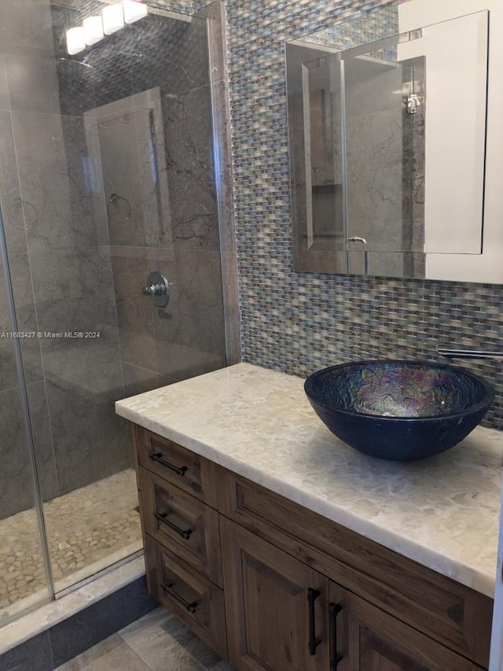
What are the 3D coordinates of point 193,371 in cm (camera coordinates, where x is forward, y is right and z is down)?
(224, -23, 14)

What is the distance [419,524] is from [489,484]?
0.74ft

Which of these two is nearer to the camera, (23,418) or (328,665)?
(328,665)

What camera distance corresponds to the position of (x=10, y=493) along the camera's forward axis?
233cm

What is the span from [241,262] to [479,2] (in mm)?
1113

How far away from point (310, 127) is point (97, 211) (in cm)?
95

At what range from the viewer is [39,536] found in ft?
6.85

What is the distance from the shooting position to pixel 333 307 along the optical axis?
1816 millimetres

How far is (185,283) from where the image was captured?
2211 mm

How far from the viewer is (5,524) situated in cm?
231

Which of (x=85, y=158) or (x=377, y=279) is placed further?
(x=85, y=158)

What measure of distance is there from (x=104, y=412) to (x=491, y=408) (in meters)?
1.57

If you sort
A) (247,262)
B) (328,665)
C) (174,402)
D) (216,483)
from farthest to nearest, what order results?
(247,262)
(174,402)
(216,483)
(328,665)

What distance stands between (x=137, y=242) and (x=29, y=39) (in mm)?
791

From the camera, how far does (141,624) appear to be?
1973 millimetres

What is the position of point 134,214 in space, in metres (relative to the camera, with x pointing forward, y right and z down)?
(2.22, -0.46, -0.48)

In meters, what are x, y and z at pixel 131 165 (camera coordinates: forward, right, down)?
(2.17, -0.46, -0.66)

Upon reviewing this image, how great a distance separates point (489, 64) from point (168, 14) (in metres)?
1.23

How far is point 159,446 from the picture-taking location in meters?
1.69

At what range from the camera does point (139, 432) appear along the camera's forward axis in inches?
69.7

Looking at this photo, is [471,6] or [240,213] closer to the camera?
[471,6]

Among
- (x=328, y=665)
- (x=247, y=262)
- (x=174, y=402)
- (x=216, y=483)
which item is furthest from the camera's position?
(x=247, y=262)

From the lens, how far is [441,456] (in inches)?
51.1
